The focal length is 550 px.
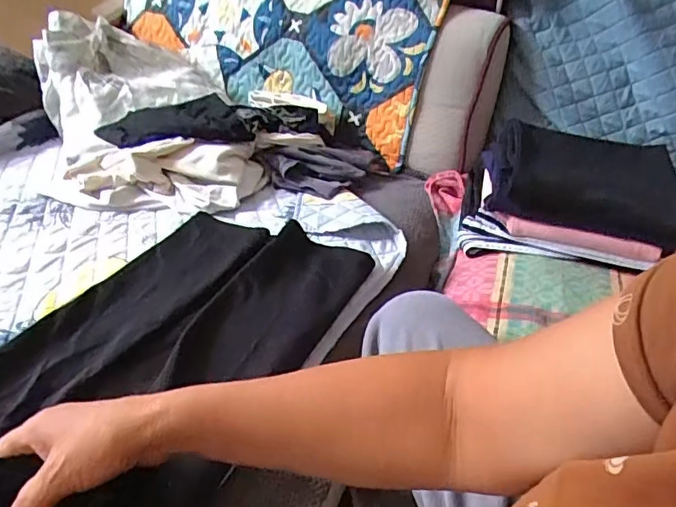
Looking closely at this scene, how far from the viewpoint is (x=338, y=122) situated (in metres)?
1.04

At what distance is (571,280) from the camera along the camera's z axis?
0.76 metres

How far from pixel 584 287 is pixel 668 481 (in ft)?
1.93

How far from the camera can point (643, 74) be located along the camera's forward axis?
0.94m

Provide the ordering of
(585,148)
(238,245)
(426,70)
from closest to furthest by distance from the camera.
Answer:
1. (238,245)
2. (585,148)
3. (426,70)

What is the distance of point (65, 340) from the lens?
578 millimetres

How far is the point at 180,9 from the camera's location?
116.0 centimetres

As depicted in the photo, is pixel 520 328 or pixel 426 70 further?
pixel 426 70

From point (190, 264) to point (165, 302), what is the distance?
0.08 metres

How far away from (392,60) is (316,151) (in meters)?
0.23

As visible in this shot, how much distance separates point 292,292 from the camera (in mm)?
659

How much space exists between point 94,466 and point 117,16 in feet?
3.64

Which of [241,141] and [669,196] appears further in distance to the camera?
[241,141]

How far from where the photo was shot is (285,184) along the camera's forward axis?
3.023ft

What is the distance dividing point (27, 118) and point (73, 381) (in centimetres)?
70.2

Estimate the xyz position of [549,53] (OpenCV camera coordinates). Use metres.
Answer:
(0.385, -0.364, 0.978)

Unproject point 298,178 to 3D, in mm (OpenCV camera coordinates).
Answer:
(-65, -125, 918)

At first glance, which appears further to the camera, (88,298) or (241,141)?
(241,141)

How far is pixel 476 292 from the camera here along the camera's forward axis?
2.484 feet

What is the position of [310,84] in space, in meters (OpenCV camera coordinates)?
(-0.053, -0.335, 1.084)

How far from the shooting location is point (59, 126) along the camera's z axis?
3.379 ft

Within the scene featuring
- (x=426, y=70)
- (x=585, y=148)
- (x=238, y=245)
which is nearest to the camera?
(x=238, y=245)

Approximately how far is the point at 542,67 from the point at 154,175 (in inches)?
27.73
